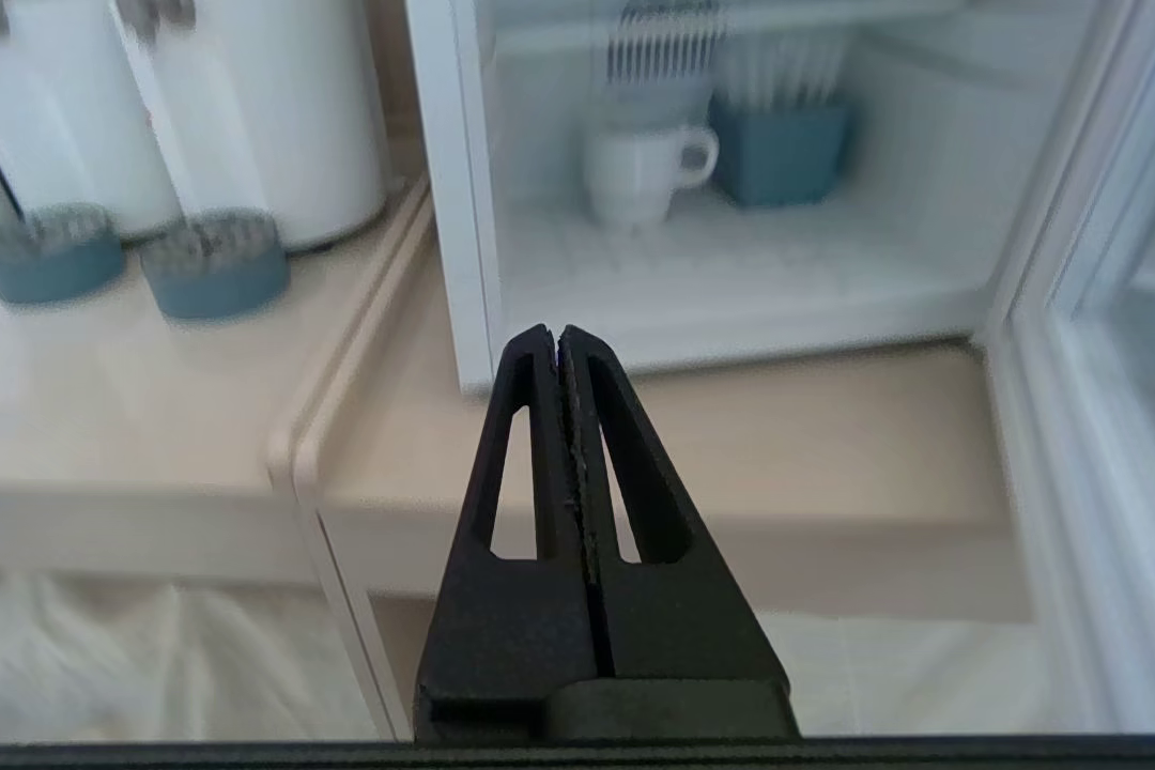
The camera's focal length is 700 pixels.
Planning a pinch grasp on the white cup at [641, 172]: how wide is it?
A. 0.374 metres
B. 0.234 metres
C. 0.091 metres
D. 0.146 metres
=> C
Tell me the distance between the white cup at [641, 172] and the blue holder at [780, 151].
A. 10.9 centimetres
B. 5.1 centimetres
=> A
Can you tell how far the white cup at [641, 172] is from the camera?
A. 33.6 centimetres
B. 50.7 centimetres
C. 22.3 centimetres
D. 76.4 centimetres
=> B
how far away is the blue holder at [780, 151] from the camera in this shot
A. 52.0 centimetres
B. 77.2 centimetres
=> A
